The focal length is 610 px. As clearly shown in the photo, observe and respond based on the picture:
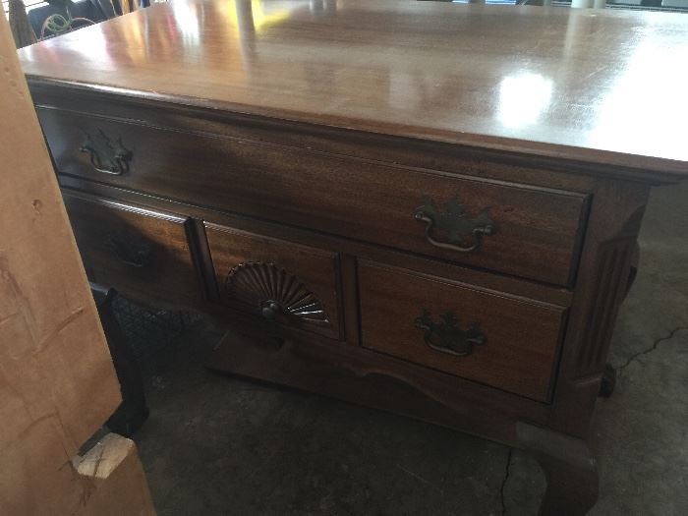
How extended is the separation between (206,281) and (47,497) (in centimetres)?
68

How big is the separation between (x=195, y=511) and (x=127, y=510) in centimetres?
74

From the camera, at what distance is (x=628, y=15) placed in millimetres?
1037

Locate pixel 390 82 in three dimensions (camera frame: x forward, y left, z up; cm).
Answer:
(81, -6, 23)

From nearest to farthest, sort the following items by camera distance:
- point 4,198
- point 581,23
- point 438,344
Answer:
point 4,198 < point 438,344 < point 581,23

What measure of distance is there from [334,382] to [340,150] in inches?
26.0

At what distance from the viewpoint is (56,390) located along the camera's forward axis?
330mm

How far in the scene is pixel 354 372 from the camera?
95cm

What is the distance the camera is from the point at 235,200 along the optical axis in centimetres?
87

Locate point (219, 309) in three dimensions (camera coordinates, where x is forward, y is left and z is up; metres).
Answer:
(1.04, 0.21, -0.09)

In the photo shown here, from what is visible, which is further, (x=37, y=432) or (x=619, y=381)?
(x=619, y=381)

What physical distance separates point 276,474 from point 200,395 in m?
0.27

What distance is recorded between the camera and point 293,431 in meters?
1.22

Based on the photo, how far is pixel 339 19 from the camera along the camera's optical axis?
3.69ft

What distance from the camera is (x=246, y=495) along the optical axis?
1097mm

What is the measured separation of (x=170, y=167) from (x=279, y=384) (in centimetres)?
58

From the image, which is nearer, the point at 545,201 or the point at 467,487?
the point at 545,201

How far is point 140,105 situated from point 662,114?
2.15 ft

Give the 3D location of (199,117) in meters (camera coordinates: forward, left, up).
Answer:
(0.81, 0.19, 0.19)

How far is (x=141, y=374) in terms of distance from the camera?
1.26 metres

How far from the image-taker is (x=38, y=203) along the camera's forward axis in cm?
30

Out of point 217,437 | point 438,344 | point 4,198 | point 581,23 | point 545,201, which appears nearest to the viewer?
point 4,198

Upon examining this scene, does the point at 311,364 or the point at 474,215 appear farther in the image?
the point at 311,364
